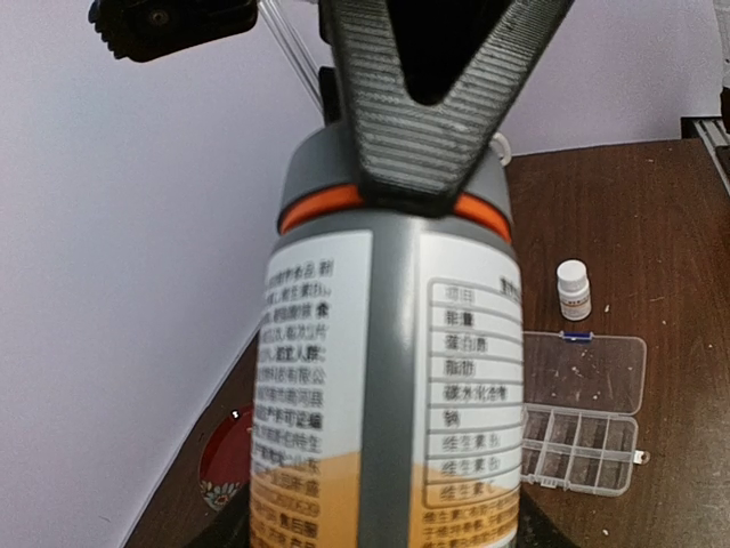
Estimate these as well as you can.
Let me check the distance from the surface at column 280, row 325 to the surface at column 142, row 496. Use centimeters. About 60.9 centimetres.
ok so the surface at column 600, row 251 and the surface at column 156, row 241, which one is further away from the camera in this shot The surface at column 156, row 241 is further.
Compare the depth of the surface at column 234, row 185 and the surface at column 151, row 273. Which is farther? The surface at column 234, row 185 is the farther one.
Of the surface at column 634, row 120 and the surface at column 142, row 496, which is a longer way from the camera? The surface at column 634, row 120, by depth.
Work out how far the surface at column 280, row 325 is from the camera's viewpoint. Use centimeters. Roughly 6.0 centimetres from the viewpoint.
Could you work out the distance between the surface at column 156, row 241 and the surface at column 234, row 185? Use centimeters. Estimated: 17.8 centimetres.
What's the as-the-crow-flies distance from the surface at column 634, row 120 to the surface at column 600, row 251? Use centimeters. ~34.6 centimetres
